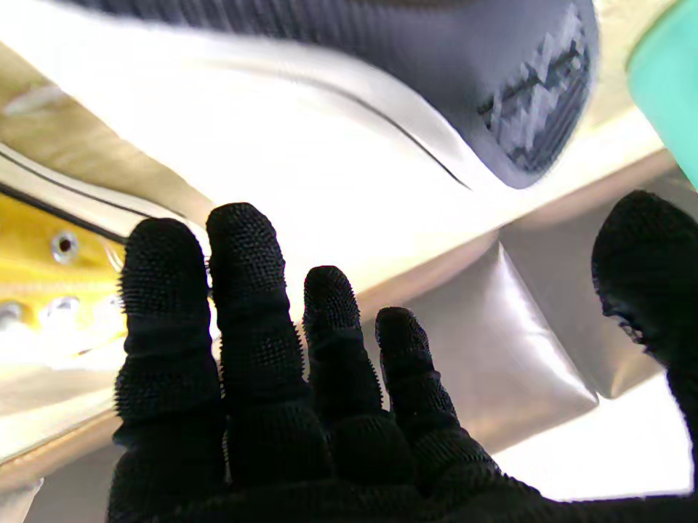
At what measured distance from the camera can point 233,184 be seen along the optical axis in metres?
0.19

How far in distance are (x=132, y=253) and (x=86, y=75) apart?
6.9 cm

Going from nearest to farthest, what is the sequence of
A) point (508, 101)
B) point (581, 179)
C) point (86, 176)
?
1. point (508, 101)
2. point (86, 176)
3. point (581, 179)

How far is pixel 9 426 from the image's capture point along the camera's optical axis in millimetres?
370

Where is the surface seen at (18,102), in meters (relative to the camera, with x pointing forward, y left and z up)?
(0.116, 0.097, 0.047)

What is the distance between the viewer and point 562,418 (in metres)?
0.40

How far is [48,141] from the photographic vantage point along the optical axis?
131 millimetres

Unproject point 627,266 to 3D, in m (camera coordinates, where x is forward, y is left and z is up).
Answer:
(0.069, -0.049, -0.001)

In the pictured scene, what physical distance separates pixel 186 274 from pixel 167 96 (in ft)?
0.26

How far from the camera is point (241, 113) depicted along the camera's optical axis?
154mm

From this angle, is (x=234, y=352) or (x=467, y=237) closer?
(x=234, y=352)

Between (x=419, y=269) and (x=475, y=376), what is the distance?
132 millimetres

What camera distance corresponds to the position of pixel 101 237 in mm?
183

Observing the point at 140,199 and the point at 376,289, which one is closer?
the point at 140,199

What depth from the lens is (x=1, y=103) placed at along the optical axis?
11.4 centimetres

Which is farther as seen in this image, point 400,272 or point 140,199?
point 400,272

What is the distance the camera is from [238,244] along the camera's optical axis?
0.312 ft

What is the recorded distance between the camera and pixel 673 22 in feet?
0.67

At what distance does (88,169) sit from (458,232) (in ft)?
1.10

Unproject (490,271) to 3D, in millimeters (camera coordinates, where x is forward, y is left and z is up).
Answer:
(454, -162, -11)

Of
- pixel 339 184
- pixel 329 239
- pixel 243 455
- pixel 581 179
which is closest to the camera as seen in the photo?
pixel 243 455

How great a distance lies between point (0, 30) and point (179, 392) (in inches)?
3.95

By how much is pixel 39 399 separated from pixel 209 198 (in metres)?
0.29
